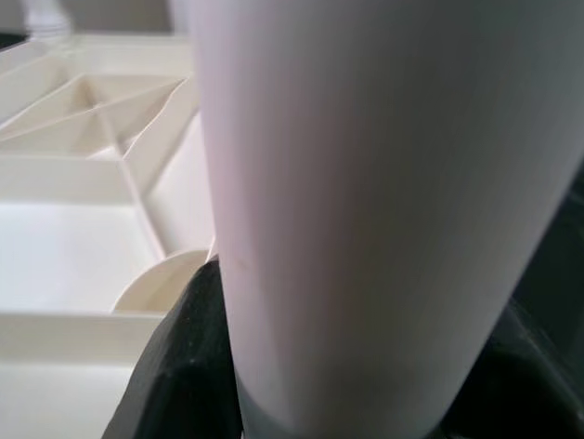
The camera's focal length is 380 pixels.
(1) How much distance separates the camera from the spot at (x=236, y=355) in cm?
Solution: Approx. 6.1 cm
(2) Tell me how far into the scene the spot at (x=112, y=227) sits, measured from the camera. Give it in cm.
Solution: Approx. 21.0 cm
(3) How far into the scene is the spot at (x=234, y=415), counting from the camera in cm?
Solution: Approx. 6.1 cm
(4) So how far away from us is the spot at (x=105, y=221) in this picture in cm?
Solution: Approx. 21.3 cm
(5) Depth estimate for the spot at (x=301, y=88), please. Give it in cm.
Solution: Approx. 4.9 cm
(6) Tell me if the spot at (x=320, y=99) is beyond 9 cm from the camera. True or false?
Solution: False
